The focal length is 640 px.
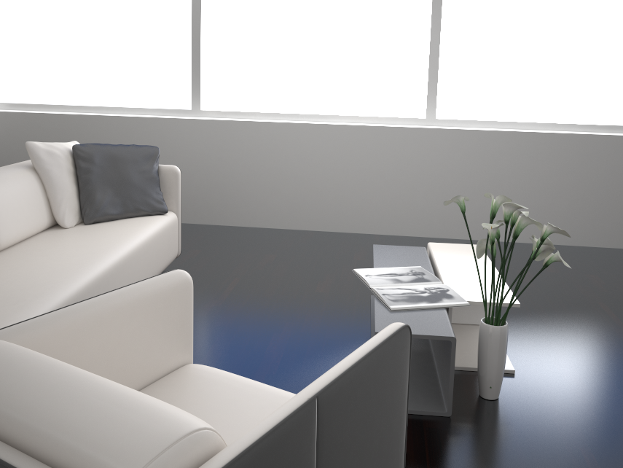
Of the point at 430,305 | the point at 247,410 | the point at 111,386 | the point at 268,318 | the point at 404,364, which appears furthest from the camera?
the point at 268,318

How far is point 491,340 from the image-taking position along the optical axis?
2.54 metres

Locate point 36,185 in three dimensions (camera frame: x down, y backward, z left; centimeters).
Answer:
(-27, -349, 150)

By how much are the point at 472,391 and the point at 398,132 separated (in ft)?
8.81

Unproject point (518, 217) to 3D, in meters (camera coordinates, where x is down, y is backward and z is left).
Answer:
(-0.07, -2.56, -0.82)

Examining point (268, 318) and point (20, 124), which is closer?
point (268, 318)

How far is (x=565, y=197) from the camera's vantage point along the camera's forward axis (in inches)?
194

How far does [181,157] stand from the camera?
5.22 metres

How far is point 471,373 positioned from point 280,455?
186 centimetres

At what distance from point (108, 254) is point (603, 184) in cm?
369

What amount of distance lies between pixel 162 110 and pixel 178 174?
1.55 meters

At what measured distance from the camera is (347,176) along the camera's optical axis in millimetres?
5088

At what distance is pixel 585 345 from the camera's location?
3163 millimetres

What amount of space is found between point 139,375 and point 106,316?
0.24 meters

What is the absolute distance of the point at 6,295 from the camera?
98.3 inches

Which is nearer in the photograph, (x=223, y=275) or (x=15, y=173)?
(x=15, y=173)

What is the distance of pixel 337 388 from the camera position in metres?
1.30

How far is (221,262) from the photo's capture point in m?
4.31

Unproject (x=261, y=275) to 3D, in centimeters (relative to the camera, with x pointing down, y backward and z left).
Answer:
(26, -405, 31)

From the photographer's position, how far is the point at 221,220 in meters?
5.31

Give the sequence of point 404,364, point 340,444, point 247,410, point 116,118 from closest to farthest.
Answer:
point 340,444 → point 404,364 → point 247,410 → point 116,118

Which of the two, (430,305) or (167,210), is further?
(167,210)

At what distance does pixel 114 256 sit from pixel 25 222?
0.60 metres
